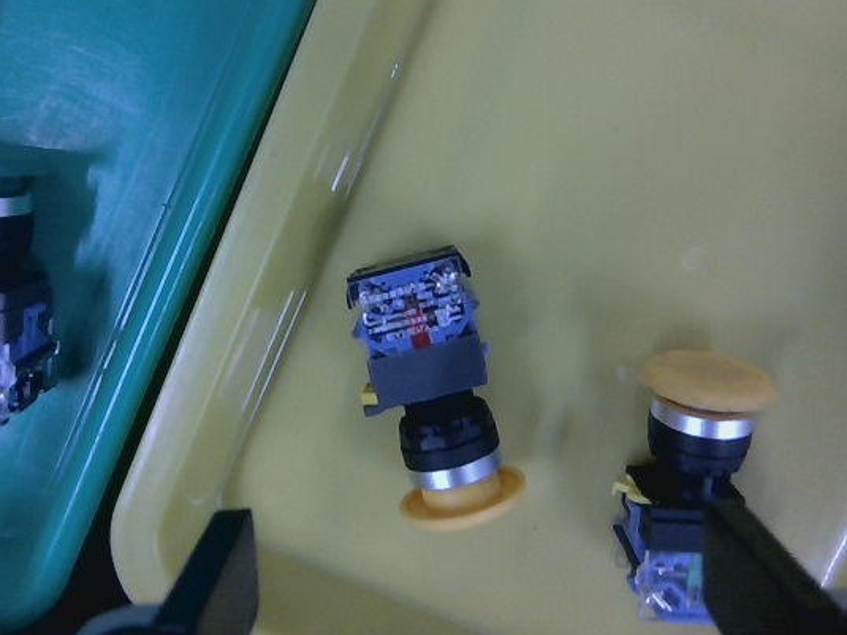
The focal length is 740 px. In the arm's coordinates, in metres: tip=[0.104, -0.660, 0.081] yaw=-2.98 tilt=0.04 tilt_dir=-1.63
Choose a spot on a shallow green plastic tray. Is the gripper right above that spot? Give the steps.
Shallow green plastic tray: at (108, 22)
Where the gripper would land: (460, 451)
Offset right in the picture: about -0.102 m
Offset up in the picture: about 0.125 m
Picture right, in the arm's axes = (cos(yaw), sin(yaw)) = (cos(-2.98), sin(-2.98)) = (-0.987, -0.161)
Picture up, in the arm's axes = (-sin(yaw), cos(yaw)) = (0.161, -0.987)
Move = offset right * picture right + offset up * picture up = -0.102 * (-0.987, -0.161) + 0.125 * (0.161, -0.987) = (0.121, -0.107) m
Target = tip + move = (0.104, -0.660) + (0.121, -0.107) = (0.225, -0.767) m
Length of the move = sqrt(0.121^2 + (-0.107)^2) = 0.162 m
Lined up (within 0.02 m)? 0.162 >= 0.02, so no
